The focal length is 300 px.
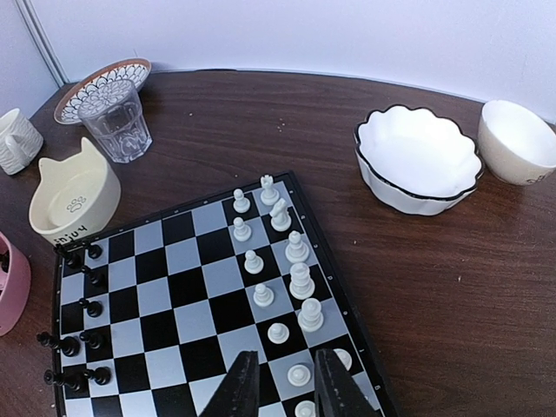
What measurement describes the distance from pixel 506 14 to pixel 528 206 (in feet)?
0.965

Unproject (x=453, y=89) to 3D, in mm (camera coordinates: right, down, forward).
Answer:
(297, -201, 424)

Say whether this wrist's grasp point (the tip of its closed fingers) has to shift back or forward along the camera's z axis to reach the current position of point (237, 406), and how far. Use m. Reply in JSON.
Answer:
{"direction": "back", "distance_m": 0.030}

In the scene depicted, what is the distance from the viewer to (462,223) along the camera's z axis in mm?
266

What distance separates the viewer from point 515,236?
0.819 ft

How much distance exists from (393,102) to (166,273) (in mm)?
371

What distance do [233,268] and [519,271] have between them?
0.929 feet

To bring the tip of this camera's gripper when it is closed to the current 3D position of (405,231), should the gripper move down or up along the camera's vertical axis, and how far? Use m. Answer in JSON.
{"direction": "up", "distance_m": 0.030}

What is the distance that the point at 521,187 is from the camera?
0.287 meters

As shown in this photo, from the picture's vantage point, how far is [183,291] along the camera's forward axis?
0.233 metres

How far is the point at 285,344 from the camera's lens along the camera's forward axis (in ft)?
0.665

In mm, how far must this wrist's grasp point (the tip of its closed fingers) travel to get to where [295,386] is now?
117

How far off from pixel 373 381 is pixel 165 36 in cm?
62.4

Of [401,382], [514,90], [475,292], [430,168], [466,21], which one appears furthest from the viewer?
[514,90]

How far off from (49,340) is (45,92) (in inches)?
29.28

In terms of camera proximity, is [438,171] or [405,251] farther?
[438,171]

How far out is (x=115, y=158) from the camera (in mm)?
356

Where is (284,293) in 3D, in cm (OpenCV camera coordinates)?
(0.2, 6.9, 22.7)

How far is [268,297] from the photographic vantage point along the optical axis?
217mm

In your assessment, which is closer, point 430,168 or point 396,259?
point 396,259

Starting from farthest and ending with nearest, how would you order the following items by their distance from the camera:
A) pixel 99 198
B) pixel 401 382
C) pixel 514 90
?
pixel 514 90 → pixel 99 198 → pixel 401 382

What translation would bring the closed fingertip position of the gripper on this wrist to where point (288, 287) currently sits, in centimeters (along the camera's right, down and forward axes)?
(0.3, 1.1, 13.7)

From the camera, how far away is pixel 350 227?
27.7 centimetres

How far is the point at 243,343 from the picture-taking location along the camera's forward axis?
0.205 metres

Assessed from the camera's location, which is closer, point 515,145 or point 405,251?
point 405,251

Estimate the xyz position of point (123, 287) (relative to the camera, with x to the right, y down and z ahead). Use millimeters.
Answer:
(-146, 74, 237)

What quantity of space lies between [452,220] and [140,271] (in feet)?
1.019
